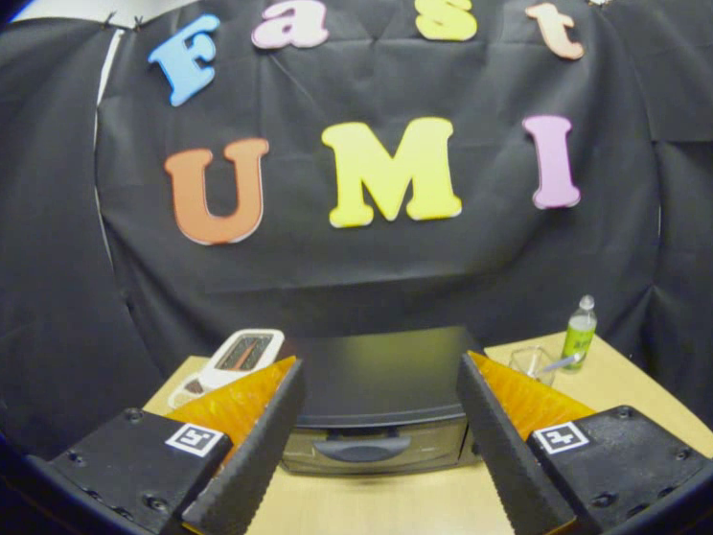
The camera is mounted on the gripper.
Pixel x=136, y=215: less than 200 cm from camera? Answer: Yes
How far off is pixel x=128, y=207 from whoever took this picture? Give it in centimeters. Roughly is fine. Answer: 81 cm.
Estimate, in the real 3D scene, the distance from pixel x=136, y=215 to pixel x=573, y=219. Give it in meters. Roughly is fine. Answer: I get 1.42 m.
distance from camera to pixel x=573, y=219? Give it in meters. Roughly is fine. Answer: That's 0.78 m.
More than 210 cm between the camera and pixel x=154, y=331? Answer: No
